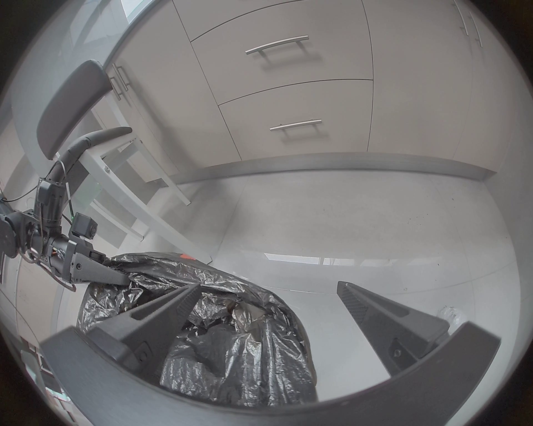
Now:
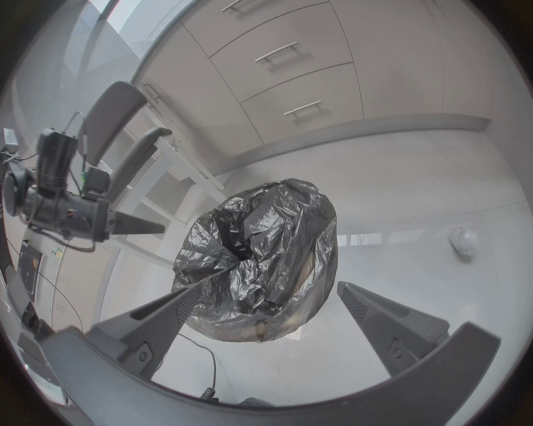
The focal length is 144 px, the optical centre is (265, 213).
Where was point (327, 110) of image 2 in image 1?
[326, 133]
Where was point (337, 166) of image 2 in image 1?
[325, 205]
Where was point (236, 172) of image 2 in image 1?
[207, 186]
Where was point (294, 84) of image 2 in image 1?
[292, 92]
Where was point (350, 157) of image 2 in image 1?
[342, 195]
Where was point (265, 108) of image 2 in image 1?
[249, 116]
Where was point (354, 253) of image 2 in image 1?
[329, 328]
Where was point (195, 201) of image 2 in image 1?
[157, 210]
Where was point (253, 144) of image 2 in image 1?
[228, 157]
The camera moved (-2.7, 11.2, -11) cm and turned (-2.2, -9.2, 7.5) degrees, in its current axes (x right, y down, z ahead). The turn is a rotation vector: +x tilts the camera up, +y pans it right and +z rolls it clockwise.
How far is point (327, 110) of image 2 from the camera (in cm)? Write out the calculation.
Same point in image 1: (326, 133)
Lens distortion: too large to triangulate
Depth by eye ≈ 45.6 cm
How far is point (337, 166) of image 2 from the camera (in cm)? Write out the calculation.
Same point in image 1: (325, 205)
Lens distortion: too large to triangulate
Depth by eye ≈ 51.9 cm
